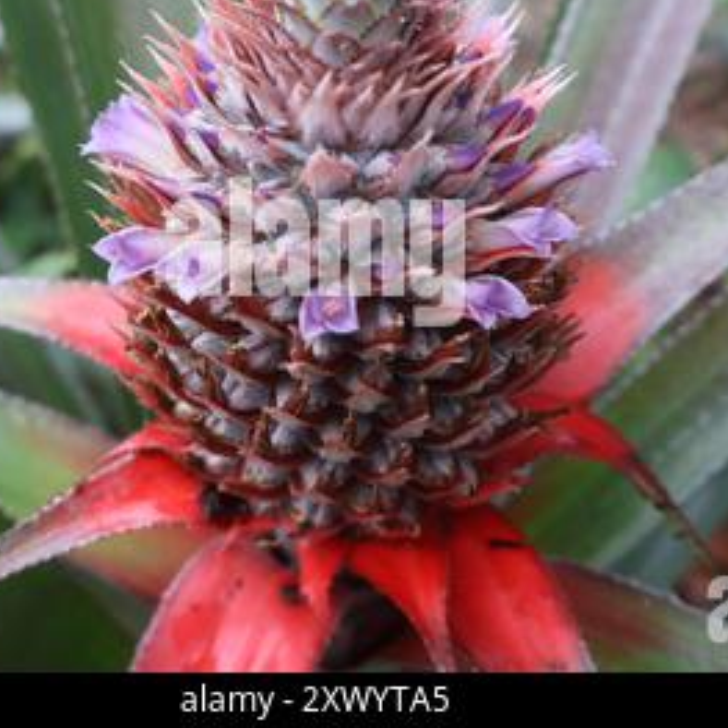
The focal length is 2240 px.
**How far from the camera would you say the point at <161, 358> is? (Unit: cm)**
38.8 centimeters

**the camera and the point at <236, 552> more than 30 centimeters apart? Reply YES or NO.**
YES

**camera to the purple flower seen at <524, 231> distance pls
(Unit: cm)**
36.2 centimeters

